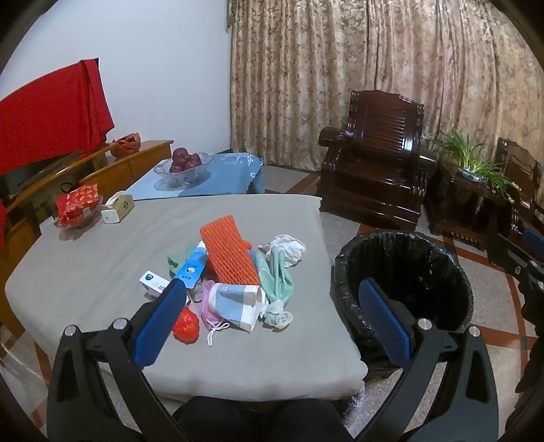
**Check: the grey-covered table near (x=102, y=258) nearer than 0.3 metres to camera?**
Nope.

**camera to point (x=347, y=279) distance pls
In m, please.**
I'd estimate 0.366 metres.

